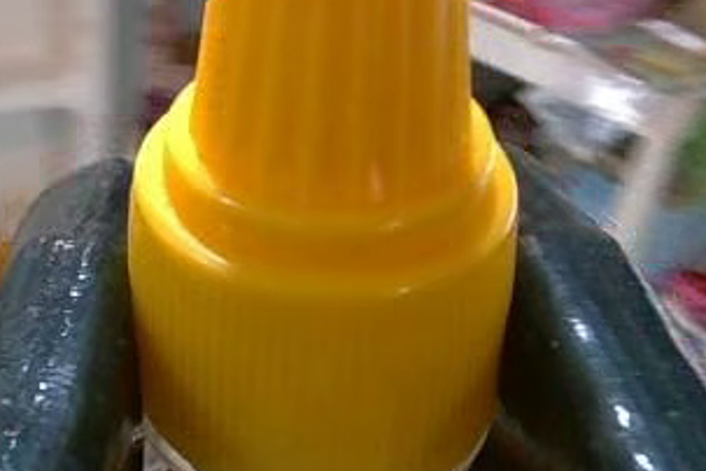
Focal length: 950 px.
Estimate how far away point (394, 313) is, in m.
0.06
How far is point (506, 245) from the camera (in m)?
0.07
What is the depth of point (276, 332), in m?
0.06
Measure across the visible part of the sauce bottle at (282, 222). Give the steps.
True size ≈ 2.8 cm
Edge pixels: (129, 217), (515, 230)
Size in pixels = sqrt((515 - 129)^2 + (230 - 217)^2) = 386 px
